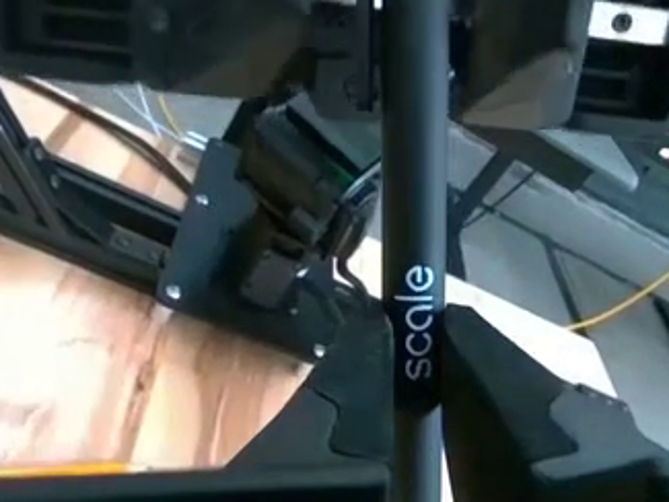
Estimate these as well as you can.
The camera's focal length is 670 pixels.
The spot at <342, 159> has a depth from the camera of fifteen inches.
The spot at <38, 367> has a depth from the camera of fourteen inches.
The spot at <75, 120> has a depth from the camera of twenty-one inches.
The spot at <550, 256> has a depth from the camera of one hundred twenty inches.
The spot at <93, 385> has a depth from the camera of fifteen inches.
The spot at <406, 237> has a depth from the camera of four inches.
